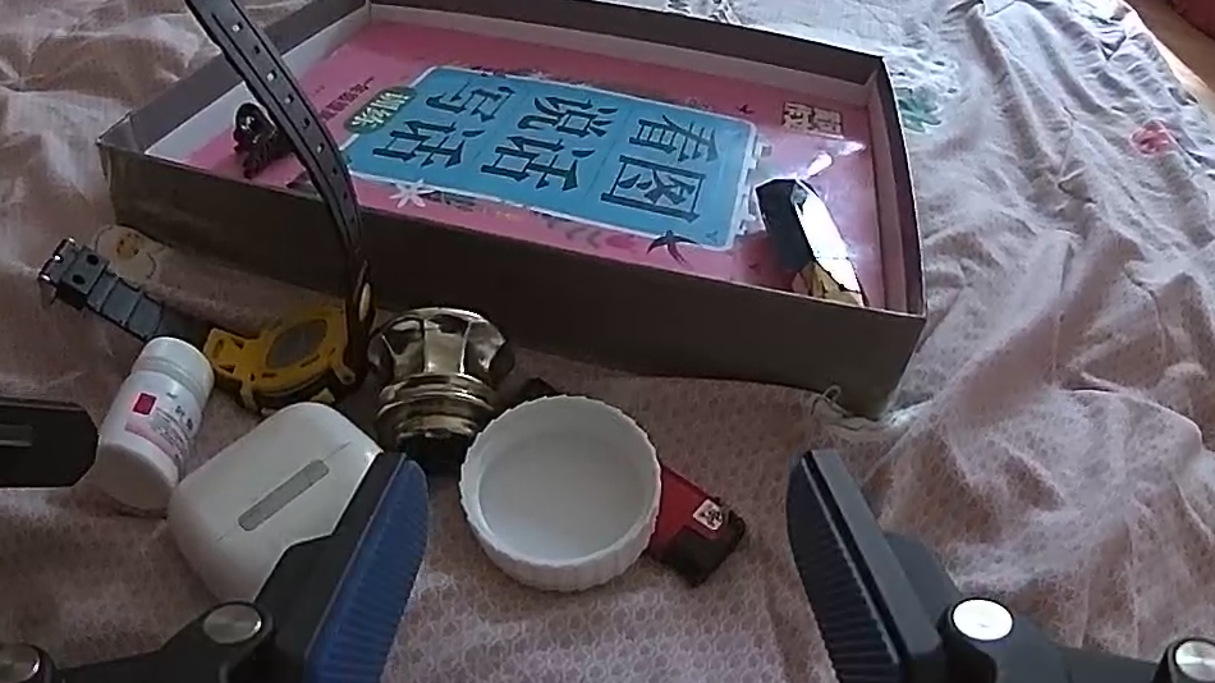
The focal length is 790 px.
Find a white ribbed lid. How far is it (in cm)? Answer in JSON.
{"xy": [559, 487], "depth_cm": 19.4}
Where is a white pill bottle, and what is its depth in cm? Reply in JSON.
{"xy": [155, 418], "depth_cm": 18.3}
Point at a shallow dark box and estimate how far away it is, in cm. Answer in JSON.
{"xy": [652, 320], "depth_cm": 23.3}
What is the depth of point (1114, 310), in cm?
29.3
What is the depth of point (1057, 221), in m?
0.35
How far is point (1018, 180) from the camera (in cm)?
38.4
